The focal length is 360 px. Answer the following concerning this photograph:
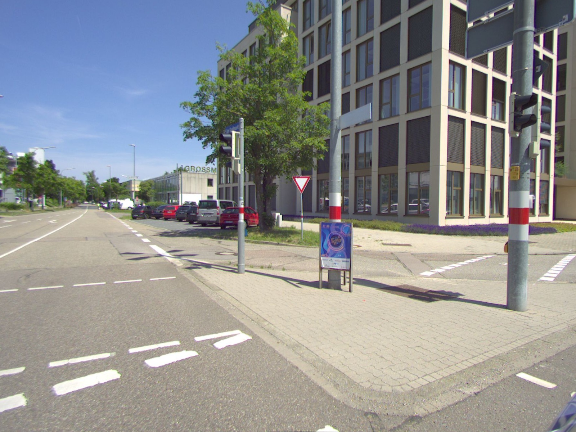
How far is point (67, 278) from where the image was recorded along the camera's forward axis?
769cm

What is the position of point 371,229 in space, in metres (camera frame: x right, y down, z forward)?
(5.26, 0.80, 22.17)

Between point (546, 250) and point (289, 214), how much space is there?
24.7 metres

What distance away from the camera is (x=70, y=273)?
8260mm

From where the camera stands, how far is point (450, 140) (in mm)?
23142

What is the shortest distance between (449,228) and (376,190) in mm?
8530

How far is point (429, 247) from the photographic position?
1451 cm

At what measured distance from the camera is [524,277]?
26.7ft

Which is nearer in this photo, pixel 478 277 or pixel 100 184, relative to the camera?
pixel 478 277

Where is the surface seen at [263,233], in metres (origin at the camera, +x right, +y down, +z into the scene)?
(-1.17, 0.81, 17.65)

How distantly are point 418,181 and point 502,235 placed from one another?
6.87 metres

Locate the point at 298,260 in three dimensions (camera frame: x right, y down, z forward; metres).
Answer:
(0.33, 1.26, 10.55)

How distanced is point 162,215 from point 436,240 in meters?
26.4

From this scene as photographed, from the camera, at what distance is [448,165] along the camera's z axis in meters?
22.9

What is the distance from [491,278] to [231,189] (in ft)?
151

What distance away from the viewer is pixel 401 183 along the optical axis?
25234mm

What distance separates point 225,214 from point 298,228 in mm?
4697

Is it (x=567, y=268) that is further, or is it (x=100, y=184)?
(x=100, y=184)

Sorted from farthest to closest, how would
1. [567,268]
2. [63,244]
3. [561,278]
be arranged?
[63,244] > [567,268] > [561,278]

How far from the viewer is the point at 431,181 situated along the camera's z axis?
23.1 m

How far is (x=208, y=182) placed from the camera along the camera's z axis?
7711 centimetres

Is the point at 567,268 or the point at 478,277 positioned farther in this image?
the point at 567,268

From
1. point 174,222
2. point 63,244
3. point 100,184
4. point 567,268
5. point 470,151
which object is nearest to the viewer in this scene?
point 567,268
